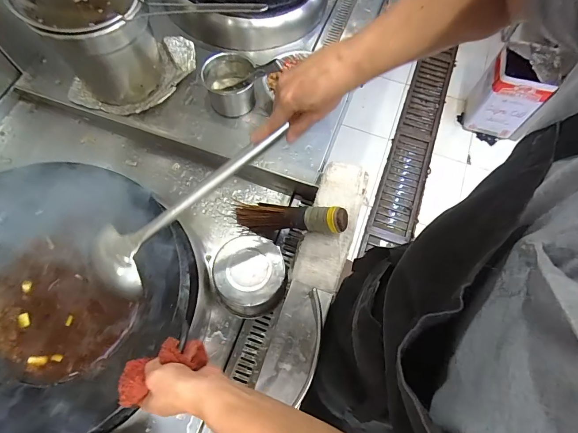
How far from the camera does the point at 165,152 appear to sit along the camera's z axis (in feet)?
2.777

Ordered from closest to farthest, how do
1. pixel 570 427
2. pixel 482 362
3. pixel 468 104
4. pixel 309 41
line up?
1. pixel 570 427
2. pixel 482 362
3. pixel 309 41
4. pixel 468 104

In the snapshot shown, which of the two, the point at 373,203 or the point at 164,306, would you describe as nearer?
the point at 164,306

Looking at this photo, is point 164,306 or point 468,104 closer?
point 164,306

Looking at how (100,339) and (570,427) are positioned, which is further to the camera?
(100,339)

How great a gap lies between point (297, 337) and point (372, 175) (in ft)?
4.083

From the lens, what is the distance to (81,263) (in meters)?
0.610

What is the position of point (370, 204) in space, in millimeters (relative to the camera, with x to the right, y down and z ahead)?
(391, -58, 1624)

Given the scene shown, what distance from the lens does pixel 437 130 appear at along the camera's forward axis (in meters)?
1.842

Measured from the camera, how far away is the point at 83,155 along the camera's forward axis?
0.828m

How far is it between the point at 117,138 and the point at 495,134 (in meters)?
1.802

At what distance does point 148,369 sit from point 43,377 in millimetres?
241

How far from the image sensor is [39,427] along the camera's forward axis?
1.513 feet

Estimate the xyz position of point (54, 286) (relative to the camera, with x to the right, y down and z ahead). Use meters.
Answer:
(-0.415, 0.123, 0.599)

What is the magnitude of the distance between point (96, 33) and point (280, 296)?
2.055ft

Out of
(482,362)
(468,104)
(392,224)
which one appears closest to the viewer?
(482,362)

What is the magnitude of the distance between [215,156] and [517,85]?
58.18 inches

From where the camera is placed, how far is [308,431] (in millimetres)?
366

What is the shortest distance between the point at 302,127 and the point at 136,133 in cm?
57.8

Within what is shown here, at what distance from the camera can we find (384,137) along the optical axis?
1791 mm

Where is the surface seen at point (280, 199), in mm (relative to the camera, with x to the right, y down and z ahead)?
(-20, -41, 819)

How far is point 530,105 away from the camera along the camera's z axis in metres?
1.571

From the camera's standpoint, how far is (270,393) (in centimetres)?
58.5
